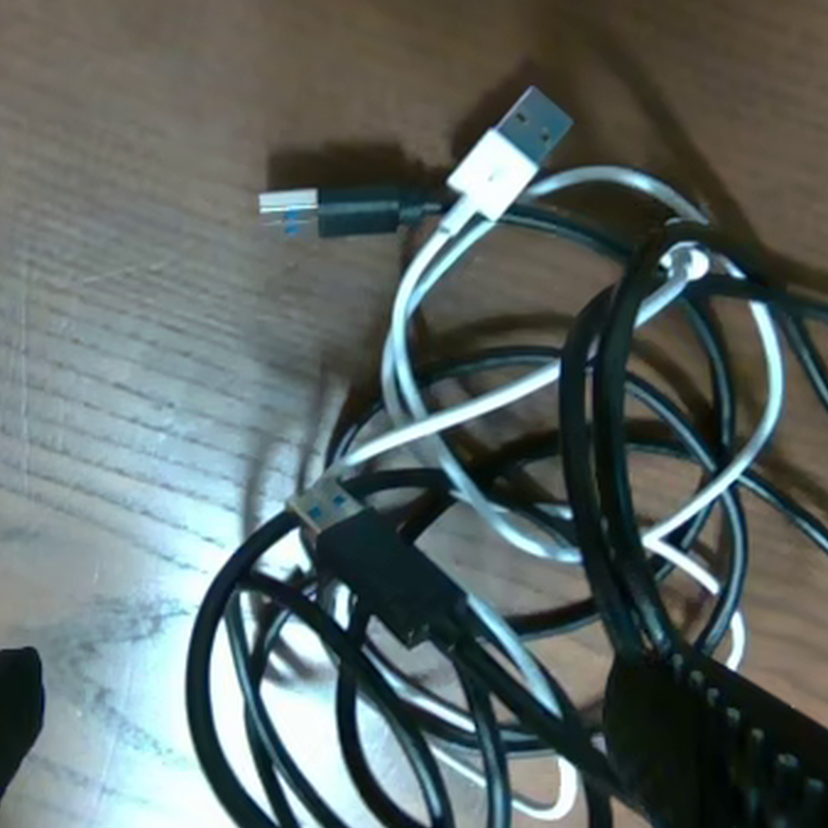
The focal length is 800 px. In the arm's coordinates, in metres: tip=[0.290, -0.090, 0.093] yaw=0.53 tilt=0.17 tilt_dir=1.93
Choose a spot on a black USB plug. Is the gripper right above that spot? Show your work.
Black USB plug: at (405, 589)
Going straight down, the gripper lands at: (313, 475)
Offset right in the image: about 0.016 m
Offset up in the image: about -0.014 m
Image right, in the arm's axes = (cos(yaw), sin(yaw)) = (cos(0.53), sin(0.53)) = (0.863, 0.506)
Image up, in the arm's axes = (-sin(yaw), cos(yaw)) = (-0.506, 0.863)
Move = offset right * image right + offset up * image up = 0.016 * (0.863, 0.506) + (-0.014) * (-0.506, 0.863) = (0.021, -0.004) m
Target = tip + move = (0.290, -0.090) + (0.021, -0.004) = (0.311, -0.094) m
Distance to move = sqrt(0.021^2 + (-0.004)^2) = 0.021 m
Lined up (within 0.02 m)? 0.021 >= 0.02, so no
